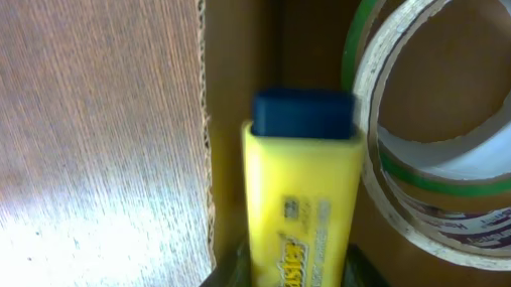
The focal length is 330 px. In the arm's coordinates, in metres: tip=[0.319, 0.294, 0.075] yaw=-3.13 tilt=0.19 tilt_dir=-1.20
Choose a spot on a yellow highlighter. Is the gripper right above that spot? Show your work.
Yellow highlighter: at (301, 137)
Spot straight below the gripper: (296, 259)
Offset right in the image ≈ 0.002 m
Offset up in the image ≈ 0.041 m
Image right, in the arm's axes = (cos(yaw), sin(yaw)) = (cos(-3.13), sin(-3.13)) = (-1.000, -0.012)
Image up, in the arm's axes = (-sin(yaw), cos(yaw)) = (0.012, -1.000)
Move = offset right × image right + offset up × image up = 0.002 × (-1.000, -0.012) + 0.041 × (0.012, -1.000) = (-0.002, -0.041) m
New position = tip + move = (0.319, 0.294) + (-0.002, -0.041) = (0.317, 0.253) m
Length of the move = √((-0.002)² + (-0.041)²) = 0.041 m
Lined up (within 0.02 m)? 0.041 ≥ 0.02, so no
